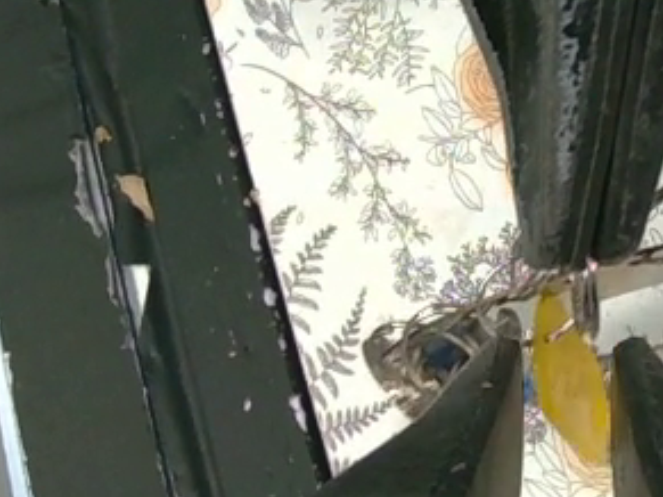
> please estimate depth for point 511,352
5.3 in.
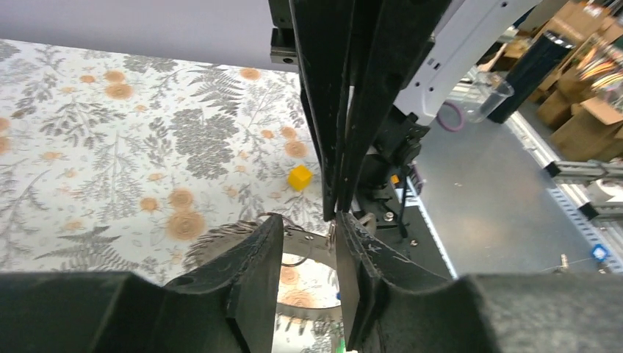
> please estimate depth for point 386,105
5.0 in.
